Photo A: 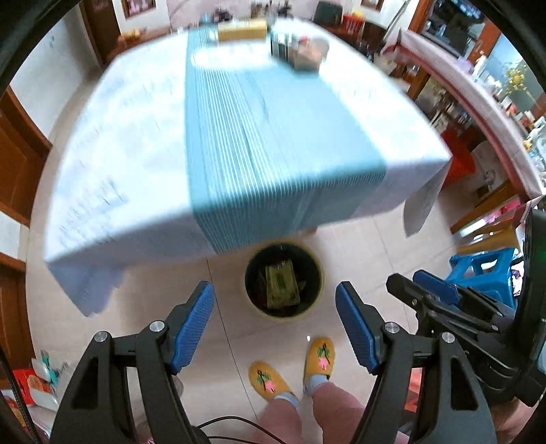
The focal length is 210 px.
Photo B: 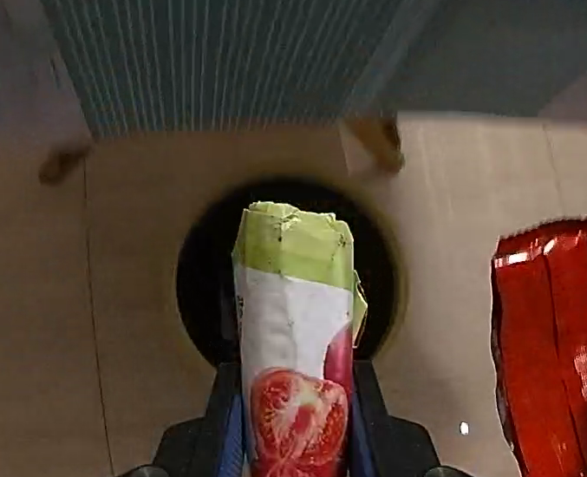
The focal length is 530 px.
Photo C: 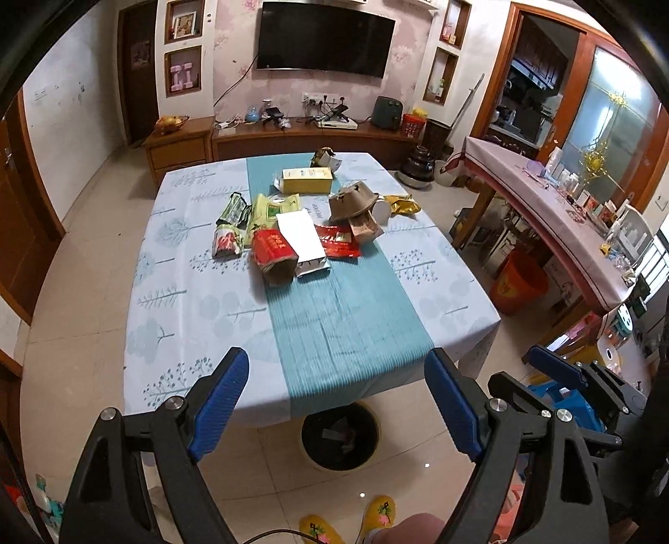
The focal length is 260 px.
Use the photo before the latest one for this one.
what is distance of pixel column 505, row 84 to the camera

21.4 centimetres

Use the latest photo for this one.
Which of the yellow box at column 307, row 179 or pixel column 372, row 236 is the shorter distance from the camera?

pixel column 372, row 236

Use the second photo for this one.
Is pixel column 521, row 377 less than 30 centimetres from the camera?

yes

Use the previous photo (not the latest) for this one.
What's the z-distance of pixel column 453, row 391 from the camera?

74.2 centimetres

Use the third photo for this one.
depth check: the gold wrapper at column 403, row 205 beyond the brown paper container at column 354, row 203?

yes

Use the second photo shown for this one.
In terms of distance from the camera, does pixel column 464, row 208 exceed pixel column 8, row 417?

yes

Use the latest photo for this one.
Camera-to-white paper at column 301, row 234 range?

42.8 centimetres

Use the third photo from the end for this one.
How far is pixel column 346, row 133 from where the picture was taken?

24.9 centimetres

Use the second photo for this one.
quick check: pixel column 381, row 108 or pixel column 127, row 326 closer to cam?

pixel column 381, row 108

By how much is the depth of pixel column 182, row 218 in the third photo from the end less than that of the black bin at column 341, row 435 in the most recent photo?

57.4 centimetres

